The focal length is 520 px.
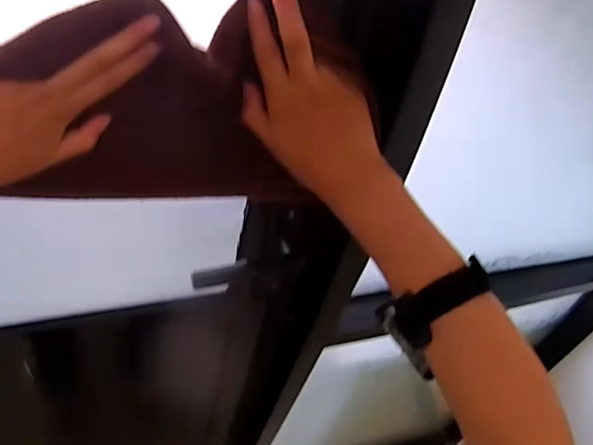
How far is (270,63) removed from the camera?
0.34m

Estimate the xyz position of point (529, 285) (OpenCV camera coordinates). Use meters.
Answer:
(0.371, 0.083, 0.752)

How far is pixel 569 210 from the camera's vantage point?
0.77 metres

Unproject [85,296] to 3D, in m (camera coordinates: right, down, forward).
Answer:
(-0.217, 0.074, 0.497)

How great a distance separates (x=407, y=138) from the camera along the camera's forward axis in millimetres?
383

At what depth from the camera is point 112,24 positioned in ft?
0.96

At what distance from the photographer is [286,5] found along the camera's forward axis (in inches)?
12.21

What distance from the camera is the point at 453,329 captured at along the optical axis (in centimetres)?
31.0

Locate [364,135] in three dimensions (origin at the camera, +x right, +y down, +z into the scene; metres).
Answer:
(0.048, -0.061, 0.354)

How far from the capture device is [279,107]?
1.155ft

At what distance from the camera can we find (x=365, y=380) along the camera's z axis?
1050 millimetres

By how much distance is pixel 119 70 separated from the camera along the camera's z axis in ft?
1.03
